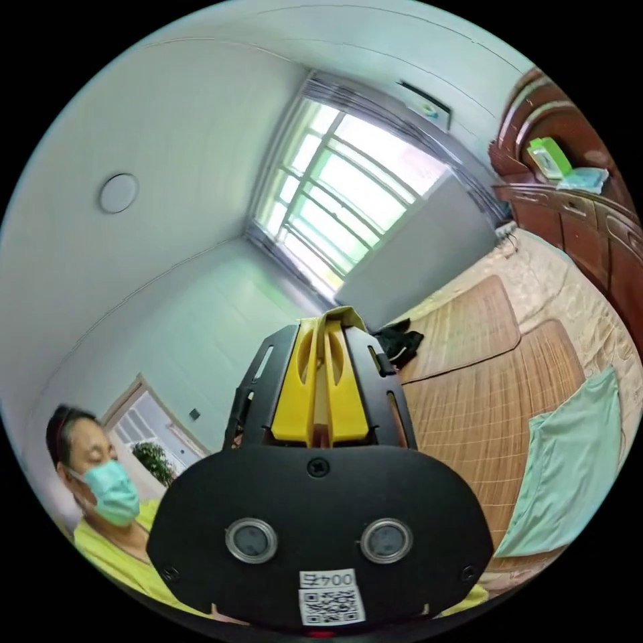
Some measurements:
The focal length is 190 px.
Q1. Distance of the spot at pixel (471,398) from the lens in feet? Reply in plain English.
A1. The camera sees the spot at pixel (471,398) at a depth of 1.8 ft.

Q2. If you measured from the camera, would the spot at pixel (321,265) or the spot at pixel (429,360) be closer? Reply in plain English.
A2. Of the spot at pixel (321,265) and the spot at pixel (429,360), the camera is closer to the spot at pixel (429,360).

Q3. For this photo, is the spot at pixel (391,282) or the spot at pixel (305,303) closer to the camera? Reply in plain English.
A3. Between the spot at pixel (391,282) and the spot at pixel (305,303), the one that comes first in depth is the spot at pixel (391,282).

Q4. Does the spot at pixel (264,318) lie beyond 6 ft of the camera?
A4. Yes

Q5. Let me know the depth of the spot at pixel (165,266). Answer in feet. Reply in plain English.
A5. Along the camera's viewing axis, the spot at pixel (165,266) is 7.6 ft out.

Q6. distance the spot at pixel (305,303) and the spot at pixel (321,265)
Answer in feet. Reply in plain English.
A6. distance from the spot at pixel (305,303) to the spot at pixel (321,265) is roughly 2.4 ft

